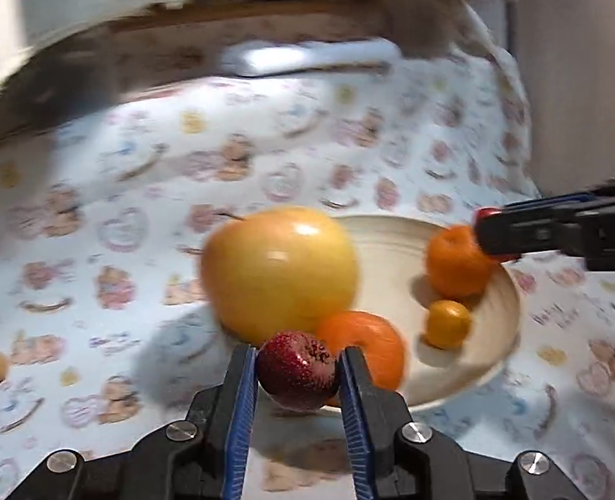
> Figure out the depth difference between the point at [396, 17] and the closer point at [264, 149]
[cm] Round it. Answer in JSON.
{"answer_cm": 7}
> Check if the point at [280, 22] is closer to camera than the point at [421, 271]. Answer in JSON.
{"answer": false}
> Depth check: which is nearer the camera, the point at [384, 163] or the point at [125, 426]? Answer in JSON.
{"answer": "point at [125, 426]"}
